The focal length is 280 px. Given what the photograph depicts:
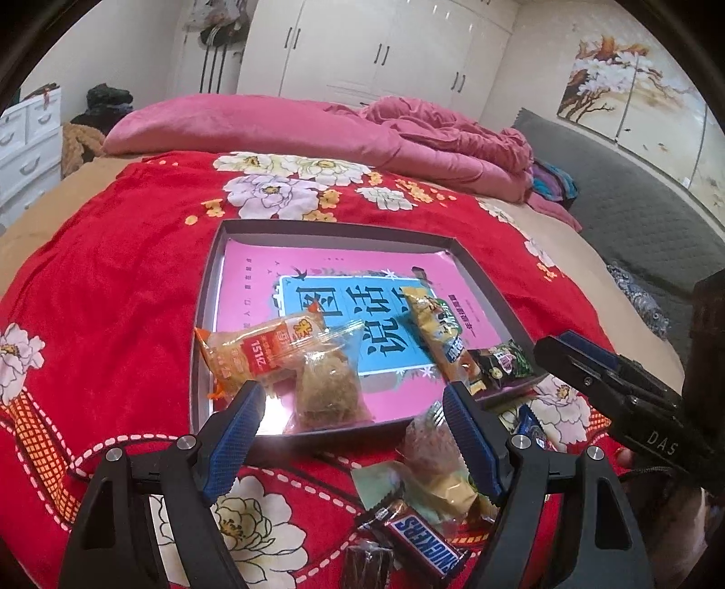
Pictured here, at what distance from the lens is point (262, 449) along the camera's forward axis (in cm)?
14.5

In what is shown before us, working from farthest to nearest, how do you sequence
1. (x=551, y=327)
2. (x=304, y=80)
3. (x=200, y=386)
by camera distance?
(x=304, y=80) → (x=551, y=327) → (x=200, y=386)

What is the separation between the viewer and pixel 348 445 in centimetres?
16.8

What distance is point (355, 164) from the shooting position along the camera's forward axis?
53.1cm

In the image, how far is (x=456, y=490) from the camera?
0.142 meters

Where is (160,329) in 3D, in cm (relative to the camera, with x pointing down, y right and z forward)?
(1.5, -15.9, 18.5)

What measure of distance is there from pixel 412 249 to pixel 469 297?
97 millimetres

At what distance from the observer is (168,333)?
0.609 feet

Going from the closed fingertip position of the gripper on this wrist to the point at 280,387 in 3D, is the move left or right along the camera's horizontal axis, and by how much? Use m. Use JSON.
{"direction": "left", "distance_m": 0.055}

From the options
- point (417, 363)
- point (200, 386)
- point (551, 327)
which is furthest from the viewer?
point (551, 327)

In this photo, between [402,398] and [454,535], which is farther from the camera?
[402,398]

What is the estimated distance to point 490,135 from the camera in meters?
0.820

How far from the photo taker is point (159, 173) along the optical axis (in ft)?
1.160

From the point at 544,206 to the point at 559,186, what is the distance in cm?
24.4

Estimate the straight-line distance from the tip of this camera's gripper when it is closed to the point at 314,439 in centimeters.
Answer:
4.9

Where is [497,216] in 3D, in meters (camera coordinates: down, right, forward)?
(-0.213, 0.316, 0.550)

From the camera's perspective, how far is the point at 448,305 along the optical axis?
306mm

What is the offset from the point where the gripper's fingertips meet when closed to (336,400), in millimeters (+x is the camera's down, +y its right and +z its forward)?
(20, -12, 33)

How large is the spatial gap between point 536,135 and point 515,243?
5.872 feet

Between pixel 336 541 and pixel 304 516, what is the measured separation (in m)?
0.025

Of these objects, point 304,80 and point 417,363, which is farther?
point 304,80

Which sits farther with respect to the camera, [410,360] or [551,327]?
[551,327]

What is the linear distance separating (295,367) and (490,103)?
10.520 feet

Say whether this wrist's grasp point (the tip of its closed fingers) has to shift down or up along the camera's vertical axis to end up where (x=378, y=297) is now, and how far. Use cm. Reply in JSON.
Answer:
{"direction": "up", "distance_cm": 4.8}

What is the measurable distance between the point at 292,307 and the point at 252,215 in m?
0.181

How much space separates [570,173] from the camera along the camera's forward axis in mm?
1211

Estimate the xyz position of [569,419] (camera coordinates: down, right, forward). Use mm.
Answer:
(114, 223, 214)
